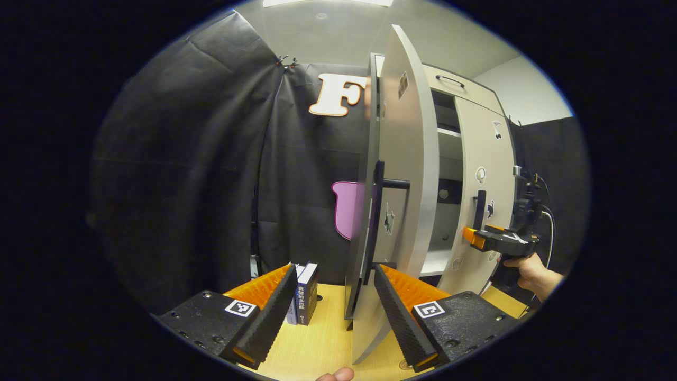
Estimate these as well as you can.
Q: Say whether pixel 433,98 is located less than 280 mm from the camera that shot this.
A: no
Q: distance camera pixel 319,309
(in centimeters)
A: 53.0 cm
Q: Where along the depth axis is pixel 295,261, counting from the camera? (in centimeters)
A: 72.6 cm
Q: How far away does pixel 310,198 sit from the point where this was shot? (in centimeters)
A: 71.4 cm
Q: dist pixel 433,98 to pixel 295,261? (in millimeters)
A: 937 mm
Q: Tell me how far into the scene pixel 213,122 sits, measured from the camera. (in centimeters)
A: 36.9 cm
